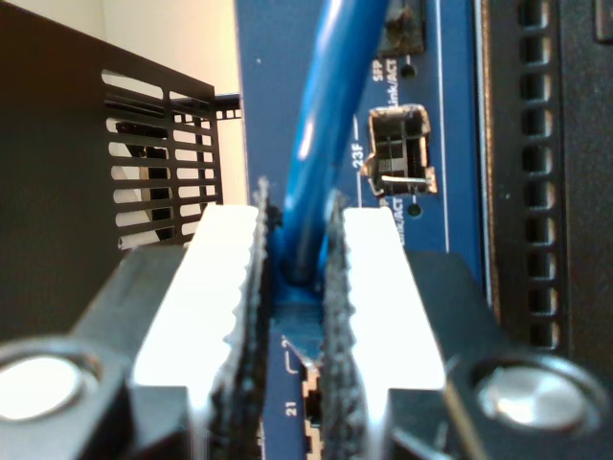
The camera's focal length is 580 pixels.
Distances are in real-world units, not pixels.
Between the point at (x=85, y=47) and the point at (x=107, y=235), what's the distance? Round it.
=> About 11 centimeters.
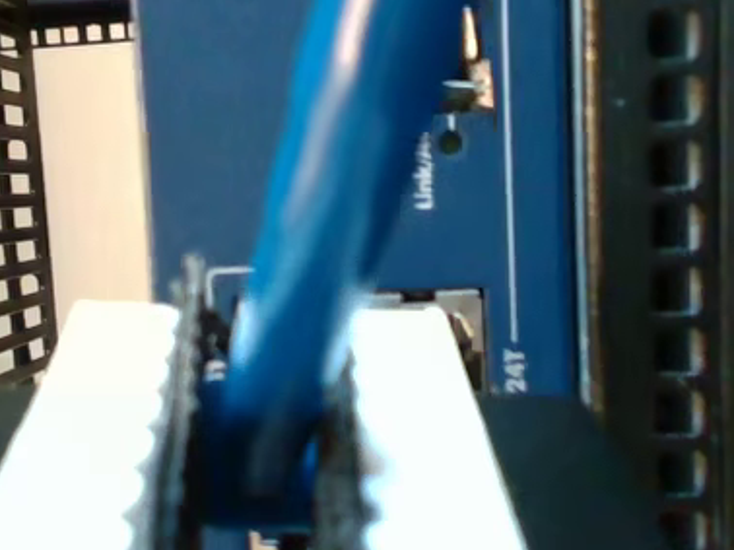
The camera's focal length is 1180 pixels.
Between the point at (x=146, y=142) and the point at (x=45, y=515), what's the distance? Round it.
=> About 6 centimeters.
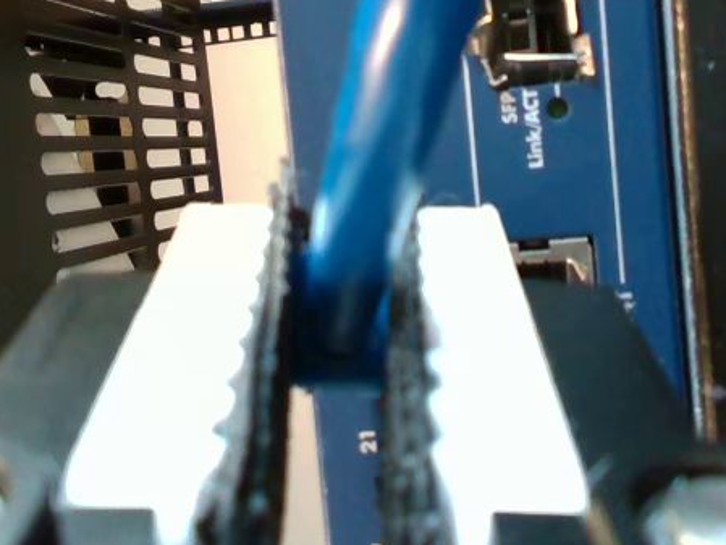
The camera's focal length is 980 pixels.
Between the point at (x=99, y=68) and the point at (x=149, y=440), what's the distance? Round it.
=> About 36 centimeters.
